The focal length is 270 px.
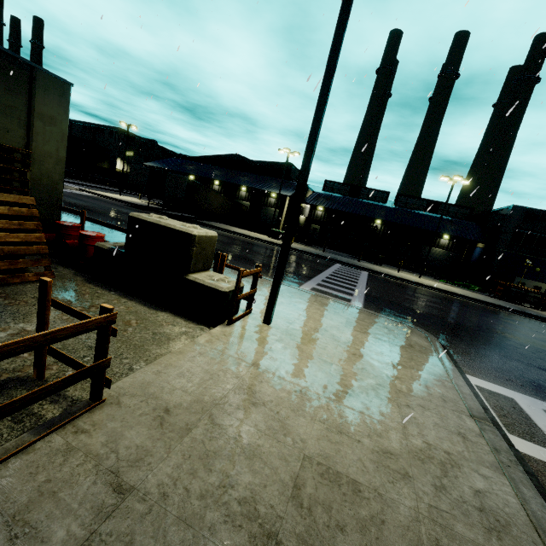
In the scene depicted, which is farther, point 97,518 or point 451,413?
point 451,413

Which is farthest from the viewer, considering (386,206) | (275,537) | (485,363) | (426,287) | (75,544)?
(386,206)

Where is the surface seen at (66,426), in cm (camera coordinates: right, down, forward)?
(-212, 157, 281)

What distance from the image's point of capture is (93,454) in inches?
102

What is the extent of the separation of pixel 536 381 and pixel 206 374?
31.7ft

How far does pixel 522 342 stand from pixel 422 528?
13876mm

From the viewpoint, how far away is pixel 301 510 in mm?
2547

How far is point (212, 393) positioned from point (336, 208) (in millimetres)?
37798

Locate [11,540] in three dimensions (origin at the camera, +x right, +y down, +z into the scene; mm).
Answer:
(-1804, 1846, 1884)

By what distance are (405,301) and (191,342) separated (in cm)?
1354

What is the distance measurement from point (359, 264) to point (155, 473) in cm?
2567

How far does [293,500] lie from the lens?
8.60ft

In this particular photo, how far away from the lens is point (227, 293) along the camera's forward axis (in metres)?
5.95

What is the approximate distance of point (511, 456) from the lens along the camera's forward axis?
3.98m

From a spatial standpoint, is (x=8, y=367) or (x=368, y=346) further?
(x=368, y=346)

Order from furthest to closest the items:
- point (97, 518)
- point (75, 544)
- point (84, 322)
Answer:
point (84, 322) > point (97, 518) > point (75, 544)

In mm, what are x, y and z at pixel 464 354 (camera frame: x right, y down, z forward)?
(6199, 2637, 8836)

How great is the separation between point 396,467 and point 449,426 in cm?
173

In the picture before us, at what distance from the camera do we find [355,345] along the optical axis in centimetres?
667

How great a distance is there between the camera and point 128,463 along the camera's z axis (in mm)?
2586

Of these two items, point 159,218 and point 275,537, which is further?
point 159,218

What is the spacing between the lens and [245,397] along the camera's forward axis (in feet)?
12.8

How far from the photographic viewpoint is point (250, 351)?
517 centimetres
